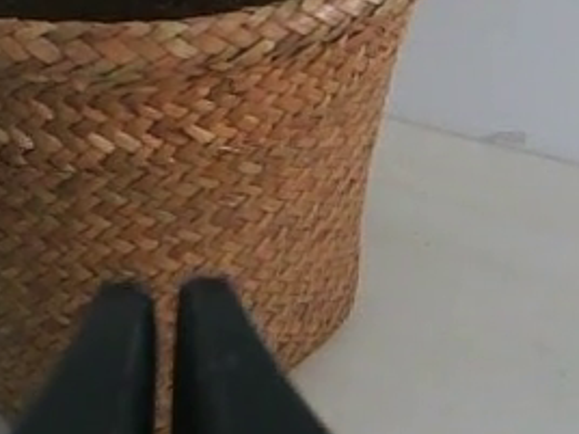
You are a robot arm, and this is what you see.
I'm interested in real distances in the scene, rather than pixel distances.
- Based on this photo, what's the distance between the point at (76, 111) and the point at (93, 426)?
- 24.1 cm
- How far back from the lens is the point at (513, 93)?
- 60.3 cm
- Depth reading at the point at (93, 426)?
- 8.6 cm
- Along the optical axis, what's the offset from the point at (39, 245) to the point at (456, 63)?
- 23.7 cm
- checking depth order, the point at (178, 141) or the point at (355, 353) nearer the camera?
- the point at (178, 141)
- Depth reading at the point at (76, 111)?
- 31.7 cm
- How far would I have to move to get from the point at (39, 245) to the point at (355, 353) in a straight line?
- 19.8 cm
